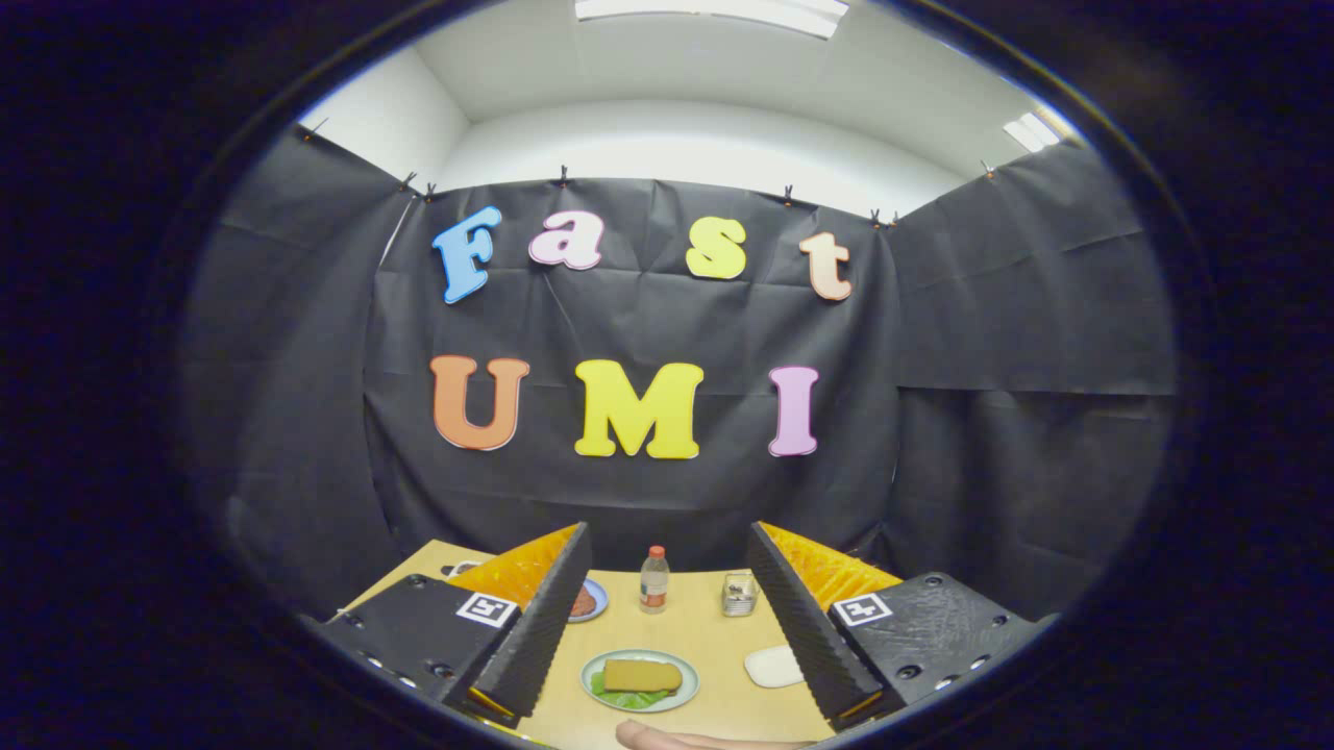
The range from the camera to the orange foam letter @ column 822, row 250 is 39.8 inches.
